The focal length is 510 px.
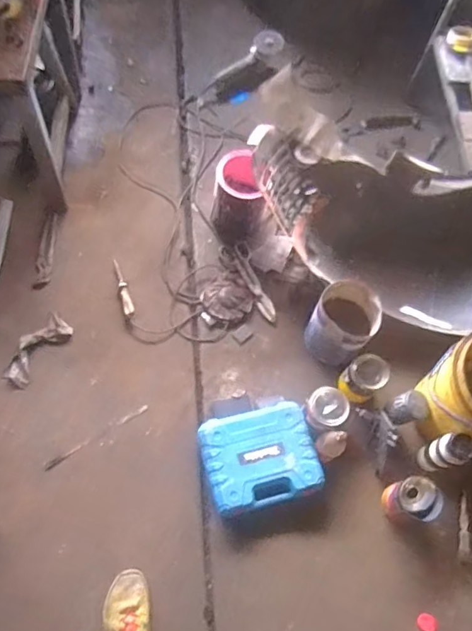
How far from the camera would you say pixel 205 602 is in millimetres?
1162

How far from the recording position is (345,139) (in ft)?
5.922

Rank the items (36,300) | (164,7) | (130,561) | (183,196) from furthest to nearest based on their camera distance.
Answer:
(164,7) > (183,196) > (36,300) > (130,561)

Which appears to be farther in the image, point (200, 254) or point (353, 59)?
point (353, 59)

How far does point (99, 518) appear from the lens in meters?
1.225

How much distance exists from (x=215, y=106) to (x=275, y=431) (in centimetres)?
108.5

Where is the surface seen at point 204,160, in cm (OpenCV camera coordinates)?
(-10.3, -48.0, 165.7)

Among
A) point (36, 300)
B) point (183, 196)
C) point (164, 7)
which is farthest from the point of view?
point (164, 7)

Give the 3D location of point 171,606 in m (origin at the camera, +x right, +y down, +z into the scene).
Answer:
(-0.157, 0.712, 1.160)

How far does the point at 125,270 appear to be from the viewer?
1470 mm

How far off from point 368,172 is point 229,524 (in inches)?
40.99

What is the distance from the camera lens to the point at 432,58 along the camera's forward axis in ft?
5.484

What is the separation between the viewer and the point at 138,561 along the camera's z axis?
1202 mm

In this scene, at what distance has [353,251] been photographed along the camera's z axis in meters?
1.593

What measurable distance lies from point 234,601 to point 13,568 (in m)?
0.547

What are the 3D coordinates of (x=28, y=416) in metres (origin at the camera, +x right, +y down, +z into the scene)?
(-0.546, 0.267, 1.279)

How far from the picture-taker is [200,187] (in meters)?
1.627

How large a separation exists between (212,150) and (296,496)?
3.550ft

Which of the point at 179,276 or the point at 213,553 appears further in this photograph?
the point at 179,276

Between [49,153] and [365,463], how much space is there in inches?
47.91

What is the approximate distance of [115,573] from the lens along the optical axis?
3.897ft

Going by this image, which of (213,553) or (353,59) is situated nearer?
(213,553)

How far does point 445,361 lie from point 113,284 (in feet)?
2.995
